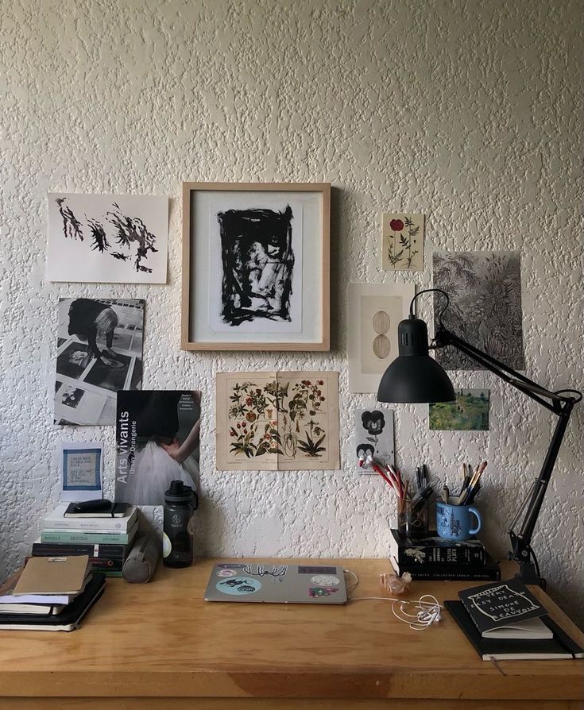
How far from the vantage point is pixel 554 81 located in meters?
1.27

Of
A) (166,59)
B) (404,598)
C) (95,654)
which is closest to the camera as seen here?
(95,654)

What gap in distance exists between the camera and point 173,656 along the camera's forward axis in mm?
856

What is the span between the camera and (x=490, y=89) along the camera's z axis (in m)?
1.27

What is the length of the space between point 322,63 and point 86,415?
3.26 ft

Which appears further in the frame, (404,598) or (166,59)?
(166,59)

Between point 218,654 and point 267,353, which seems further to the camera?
point 267,353

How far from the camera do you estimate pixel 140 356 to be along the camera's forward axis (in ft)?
4.13

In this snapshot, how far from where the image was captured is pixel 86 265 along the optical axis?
1250mm

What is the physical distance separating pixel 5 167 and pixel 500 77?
118 centimetres

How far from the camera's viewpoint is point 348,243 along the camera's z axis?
4.16 feet

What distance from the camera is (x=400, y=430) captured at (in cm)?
127

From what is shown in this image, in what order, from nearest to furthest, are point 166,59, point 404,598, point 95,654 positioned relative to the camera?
1. point 95,654
2. point 404,598
3. point 166,59

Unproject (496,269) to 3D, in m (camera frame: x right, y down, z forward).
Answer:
(0.48, -0.20, 1.27)

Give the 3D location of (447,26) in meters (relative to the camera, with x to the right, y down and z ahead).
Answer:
(0.36, -0.77, 1.26)

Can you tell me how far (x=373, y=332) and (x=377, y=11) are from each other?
75 cm

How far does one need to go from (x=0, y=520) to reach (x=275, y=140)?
43.1 inches

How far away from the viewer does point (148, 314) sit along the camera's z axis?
126 cm

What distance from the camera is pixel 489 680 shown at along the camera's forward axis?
0.82 metres

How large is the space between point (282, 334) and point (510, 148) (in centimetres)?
70

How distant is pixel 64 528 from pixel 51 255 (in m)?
0.61

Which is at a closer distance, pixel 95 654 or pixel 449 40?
pixel 95 654

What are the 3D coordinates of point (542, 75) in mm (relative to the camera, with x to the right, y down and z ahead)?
(591, -659, 1270)
